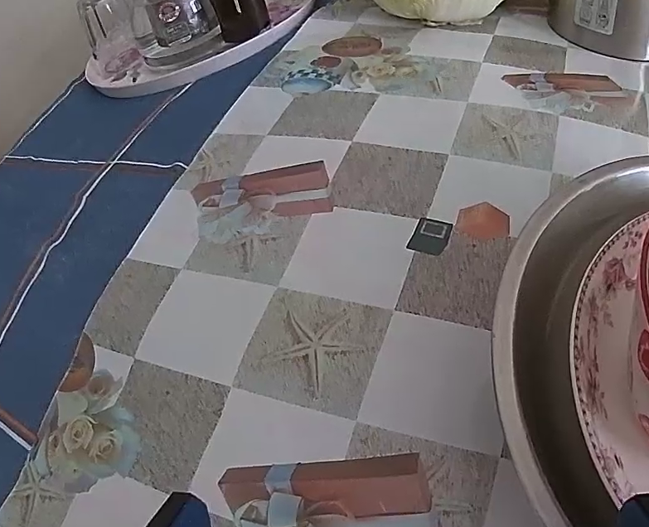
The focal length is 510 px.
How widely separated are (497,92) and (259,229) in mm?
203

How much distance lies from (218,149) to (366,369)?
0.217 meters

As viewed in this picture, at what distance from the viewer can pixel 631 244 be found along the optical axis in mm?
186

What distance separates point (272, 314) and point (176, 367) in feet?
0.194

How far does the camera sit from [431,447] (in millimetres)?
207

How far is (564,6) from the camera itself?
1.250 feet

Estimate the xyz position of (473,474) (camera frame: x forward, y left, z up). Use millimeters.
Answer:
(195, -62, -89)

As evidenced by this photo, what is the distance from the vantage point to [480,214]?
0.928 ft

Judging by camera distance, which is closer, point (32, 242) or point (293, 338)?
point (293, 338)

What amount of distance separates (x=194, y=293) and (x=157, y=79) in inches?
10.69

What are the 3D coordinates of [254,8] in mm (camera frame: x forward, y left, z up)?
(437, 73, 242)

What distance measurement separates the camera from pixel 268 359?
252 millimetres

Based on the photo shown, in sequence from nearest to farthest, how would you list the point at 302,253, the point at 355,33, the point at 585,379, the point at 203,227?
1. the point at 585,379
2. the point at 302,253
3. the point at 203,227
4. the point at 355,33

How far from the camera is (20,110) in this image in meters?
0.999

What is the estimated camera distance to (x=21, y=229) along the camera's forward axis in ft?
1.265

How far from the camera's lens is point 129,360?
0.894 feet

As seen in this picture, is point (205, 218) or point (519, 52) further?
point (519, 52)

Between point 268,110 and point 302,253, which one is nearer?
point 302,253

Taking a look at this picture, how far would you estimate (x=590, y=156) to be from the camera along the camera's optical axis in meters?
0.298

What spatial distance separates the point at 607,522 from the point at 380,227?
20.2cm

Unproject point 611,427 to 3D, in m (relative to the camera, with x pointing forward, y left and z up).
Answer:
(0.154, -0.102, -0.056)

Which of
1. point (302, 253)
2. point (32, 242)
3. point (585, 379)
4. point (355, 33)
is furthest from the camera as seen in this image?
point (355, 33)

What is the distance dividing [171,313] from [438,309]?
15.0 cm
